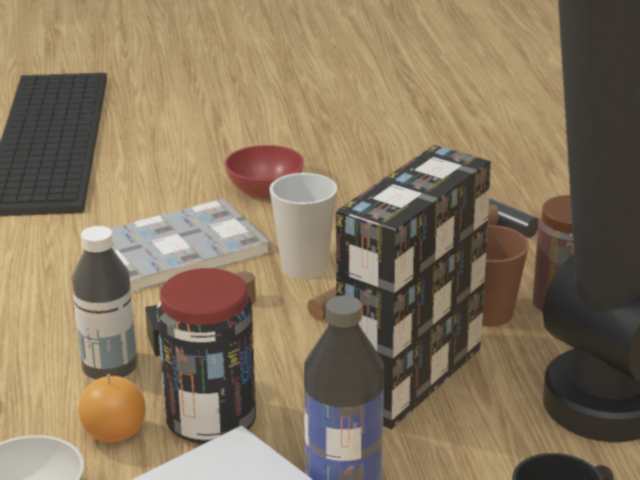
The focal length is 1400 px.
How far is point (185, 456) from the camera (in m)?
1.274
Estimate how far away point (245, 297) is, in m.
1.303
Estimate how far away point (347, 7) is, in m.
2.416
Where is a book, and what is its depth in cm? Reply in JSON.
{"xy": [185, 242], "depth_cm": 166.7}
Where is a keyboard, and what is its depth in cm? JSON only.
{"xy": [50, 143], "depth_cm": 190.8}
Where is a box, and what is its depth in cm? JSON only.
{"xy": [418, 270], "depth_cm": 131.8}
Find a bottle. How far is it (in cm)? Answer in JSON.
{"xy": [103, 308], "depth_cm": 140.4}
